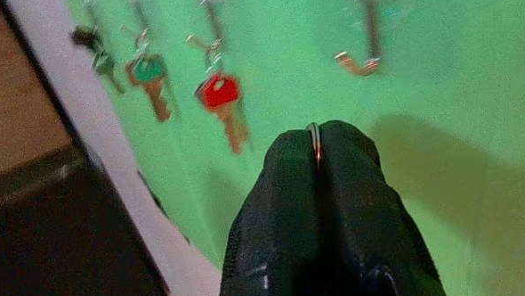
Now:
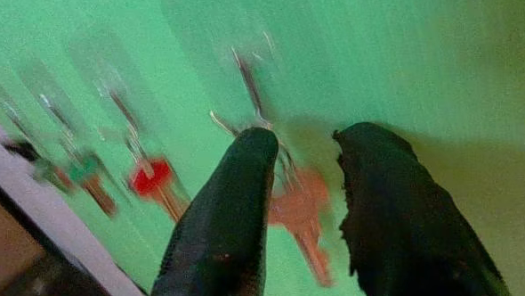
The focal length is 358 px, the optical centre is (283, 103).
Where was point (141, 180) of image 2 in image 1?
[211, 91]
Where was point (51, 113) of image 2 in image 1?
[132, 9]
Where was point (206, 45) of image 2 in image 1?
out of view
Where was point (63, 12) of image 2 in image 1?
out of view
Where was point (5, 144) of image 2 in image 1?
[71, 33]
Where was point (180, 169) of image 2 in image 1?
[250, 92]
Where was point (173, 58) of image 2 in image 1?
out of view
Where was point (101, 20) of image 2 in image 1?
out of view
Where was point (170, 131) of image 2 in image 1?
[255, 50]
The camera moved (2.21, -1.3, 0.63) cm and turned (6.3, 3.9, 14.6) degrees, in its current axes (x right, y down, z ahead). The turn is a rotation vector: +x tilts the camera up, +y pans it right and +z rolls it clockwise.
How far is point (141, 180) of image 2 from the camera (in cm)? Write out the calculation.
In image 1: (211, 91)
Lens distortion: small
With the camera's turn undone = (211, 91) rotated by (-6.3, -3.9, -14.6) degrees = (189, 152)
Parallax in x = 189 - 141 = 48 px
Pixels from centre = 189 - 283 = -94 px
Depth = (focal length * move right - pixels from centre * move ahead) / parallax = (358 * 2.21 - (-94) * 0.63) / 48 = (791.18 - (-59.22)) / 48 = 850.4 / 48 = 17.7 cm
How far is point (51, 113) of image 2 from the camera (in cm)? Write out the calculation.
In image 1: (132, 9)
Lens distortion: small
With the camera's turn undone = (132, 9) rotated by (-6.3, -3.9, -14.6) degrees = (91, 92)
Parallax in x = 91 - 51 = 40 px
Pixels from centre = 91 - 283 = -192 px
Depth = (focal length * move right - pixels from centre * move ahead) / parallax = (358 * 2.21 - (-192) * 0.63) / 40 = (791.18 - (-120.96)) / 40 = 912.14 / 40 = 22.8 cm
